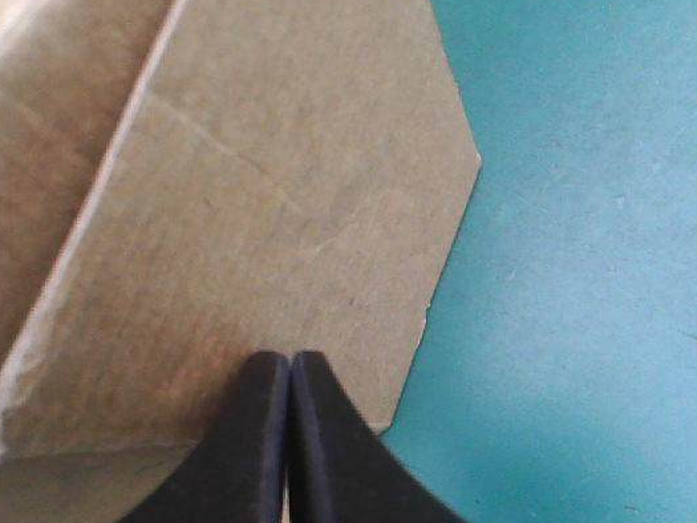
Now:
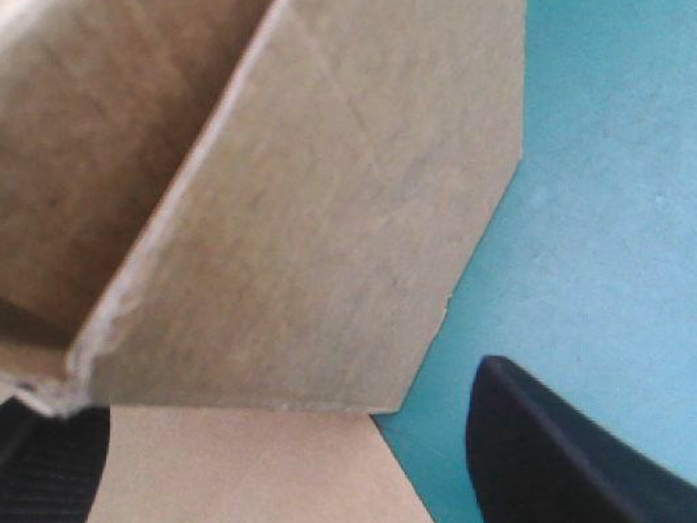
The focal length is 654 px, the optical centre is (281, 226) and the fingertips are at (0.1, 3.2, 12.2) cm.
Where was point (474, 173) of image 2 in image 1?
[423, 188]
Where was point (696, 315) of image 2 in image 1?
[670, 310]
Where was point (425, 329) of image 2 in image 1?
[403, 341]
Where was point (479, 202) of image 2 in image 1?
[439, 213]
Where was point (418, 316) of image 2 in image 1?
[391, 329]
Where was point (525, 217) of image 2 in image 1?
[492, 235]
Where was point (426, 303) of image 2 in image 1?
[398, 315]
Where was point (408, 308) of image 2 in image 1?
[375, 323]
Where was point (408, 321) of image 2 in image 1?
[378, 336]
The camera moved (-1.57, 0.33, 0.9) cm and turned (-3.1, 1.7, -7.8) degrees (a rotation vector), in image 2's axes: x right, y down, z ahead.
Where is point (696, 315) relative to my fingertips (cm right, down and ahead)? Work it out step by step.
Match in image 1: (670, 310)
Lens distortion: small
Corrected for the turn = (670, 310) rotated by (3.1, -1.7, 7.8) degrees = (629, 323)
Parallax in x = 629 - 696 = -67 px
Pixels from centre = 629 - 281 = 348 px
Depth = (focal length * move right - pixels from centre * move ahead) / parallax = (654 * (-1.57) - 348 * 0.9) / (-67) = (-1026.78 - 313.2) / (-67) = -1339.98 / (-67) = 20.0 cm
Right of the camera ≈ 12.5 cm
Down from the camera ≈ 2.7 cm
From the fingertips = (right, down, depth) - fingertips = (12.5, 2.7, 20.0) - (0.1, 3.2, 12.2) = (12.4, -0.5, 7.8) cm
If I closed now, would that point be between the fingertips? no
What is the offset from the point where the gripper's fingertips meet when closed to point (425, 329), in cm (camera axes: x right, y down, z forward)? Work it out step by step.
Match in image 1: (403, 341)
Lens distortion: small
Corrected for the turn = (403, 341) rotated by (3.1, -1.7, 7.8) degrees = (368, 318)
Parallax in x = 368 - 425 = -57 px
Pixels from centre = 368 - 281 = 87 px
Depth = (focal length * move right - pixels from centre * move ahead) / parallax = (654 * (-1.57) - 87 * 0.9) / (-57) = (-1026.78 - 78.3) / (-57) = -1105.08 / (-57) = 19.4 cm
Right of the camera = (x - centre x) * depth / focal length = (425 - 281) * 19.4 / 654 = 4.3 cm
Down from the camera = (y - centre y) * depth / focal length = (329 - 226) * 19.4 / 654 = 3.1 cm
From the fingertips = (right, down, depth) - fingertips = (4.3, 3.1, 19.4) - (0.1, 3.2, 12.2) = (4.2, -0.1, 7.2) cm
If I closed now, would that point be between the fingertips? no
